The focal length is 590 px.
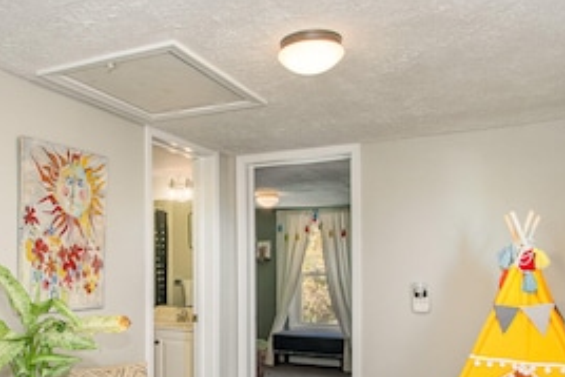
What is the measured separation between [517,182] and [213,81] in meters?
2.07

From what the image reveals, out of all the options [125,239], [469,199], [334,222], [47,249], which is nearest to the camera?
[47,249]

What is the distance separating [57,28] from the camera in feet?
6.96

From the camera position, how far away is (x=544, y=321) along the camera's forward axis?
290 cm

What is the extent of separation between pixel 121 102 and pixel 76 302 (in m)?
1.04

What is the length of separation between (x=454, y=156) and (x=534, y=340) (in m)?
1.40

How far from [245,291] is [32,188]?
220cm

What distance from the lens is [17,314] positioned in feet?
7.36

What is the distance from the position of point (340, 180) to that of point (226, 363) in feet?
8.26

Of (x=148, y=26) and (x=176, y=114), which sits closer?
(x=148, y=26)

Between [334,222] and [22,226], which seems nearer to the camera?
[22,226]

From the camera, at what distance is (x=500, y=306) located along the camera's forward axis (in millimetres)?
3003

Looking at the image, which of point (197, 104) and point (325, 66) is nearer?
point (325, 66)

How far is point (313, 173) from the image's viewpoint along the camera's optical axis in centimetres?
576

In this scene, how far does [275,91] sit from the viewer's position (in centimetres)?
296

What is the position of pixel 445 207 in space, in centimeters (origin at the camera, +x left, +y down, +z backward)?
(-102, 14, -392)

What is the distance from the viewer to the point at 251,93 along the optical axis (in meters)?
2.94

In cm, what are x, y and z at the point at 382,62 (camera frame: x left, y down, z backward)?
(-41, -52, -262)

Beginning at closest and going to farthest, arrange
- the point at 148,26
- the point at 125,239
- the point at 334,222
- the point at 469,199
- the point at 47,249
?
the point at 148,26 < the point at 47,249 < the point at 125,239 < the point at 469,199 < the point at 334,222

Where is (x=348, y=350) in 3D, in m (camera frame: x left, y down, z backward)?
(-0.75, 1.92, -6.88)

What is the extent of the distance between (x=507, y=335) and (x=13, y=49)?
2.56m

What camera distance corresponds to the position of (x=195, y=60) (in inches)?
96.5

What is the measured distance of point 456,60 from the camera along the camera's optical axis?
264cm
